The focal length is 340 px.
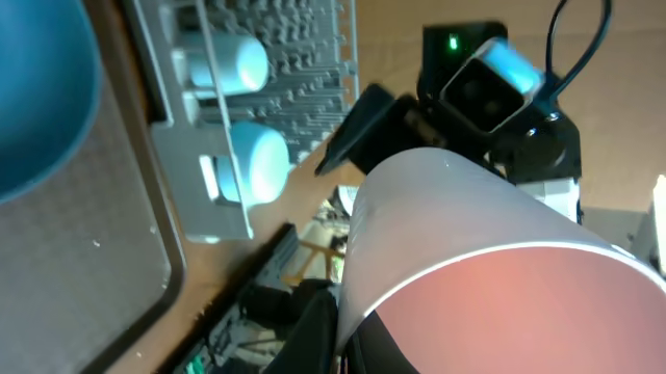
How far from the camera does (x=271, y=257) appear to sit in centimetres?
62.3

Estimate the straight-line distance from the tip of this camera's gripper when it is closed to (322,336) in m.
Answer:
0.029

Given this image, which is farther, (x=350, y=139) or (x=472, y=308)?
(x=350, y=139)

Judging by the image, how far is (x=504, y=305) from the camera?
0.391 ft

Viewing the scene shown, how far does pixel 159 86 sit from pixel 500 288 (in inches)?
14.04

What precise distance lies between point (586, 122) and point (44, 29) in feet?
3.471

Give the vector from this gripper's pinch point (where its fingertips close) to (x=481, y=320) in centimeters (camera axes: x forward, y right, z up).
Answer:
(2.6, 5.3, -1.4)

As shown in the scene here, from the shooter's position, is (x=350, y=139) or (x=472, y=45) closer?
(x=350, y=139)

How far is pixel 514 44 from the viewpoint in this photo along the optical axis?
0.813 m

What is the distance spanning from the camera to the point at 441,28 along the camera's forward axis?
27.3cm

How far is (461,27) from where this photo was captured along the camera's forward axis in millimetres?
267

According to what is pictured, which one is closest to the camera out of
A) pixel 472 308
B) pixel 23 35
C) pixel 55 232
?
pixel 472 308

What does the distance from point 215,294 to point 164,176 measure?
0.212 meters

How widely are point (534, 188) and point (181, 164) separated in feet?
1.188

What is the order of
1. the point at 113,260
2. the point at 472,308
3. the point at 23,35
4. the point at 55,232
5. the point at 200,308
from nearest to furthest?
1. the point at 472,308
2. the point at 23,35
3. the point at 55,232
4. the point at 113,260
5. the point at 200,308

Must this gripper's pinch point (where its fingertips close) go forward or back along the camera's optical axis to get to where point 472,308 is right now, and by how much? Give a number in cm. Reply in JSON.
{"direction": "forward", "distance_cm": 2.8}

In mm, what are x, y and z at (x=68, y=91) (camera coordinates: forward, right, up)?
(259, -207, 74)

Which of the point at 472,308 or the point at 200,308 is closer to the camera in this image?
the point at 472,308

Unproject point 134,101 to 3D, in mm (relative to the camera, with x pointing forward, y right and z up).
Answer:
(349, -209, 90)

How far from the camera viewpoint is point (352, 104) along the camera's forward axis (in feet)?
2.627

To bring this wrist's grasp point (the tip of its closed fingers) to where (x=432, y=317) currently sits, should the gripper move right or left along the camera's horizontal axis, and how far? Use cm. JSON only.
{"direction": "right", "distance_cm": 3.6}

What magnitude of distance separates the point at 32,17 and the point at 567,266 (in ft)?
1.189

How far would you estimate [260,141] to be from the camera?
42.5 cm

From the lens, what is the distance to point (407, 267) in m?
0.067

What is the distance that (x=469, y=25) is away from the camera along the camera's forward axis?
26.6cm

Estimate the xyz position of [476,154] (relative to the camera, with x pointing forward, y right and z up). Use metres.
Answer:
(0.239, 0.100, 0.024)

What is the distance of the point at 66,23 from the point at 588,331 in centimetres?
35.7
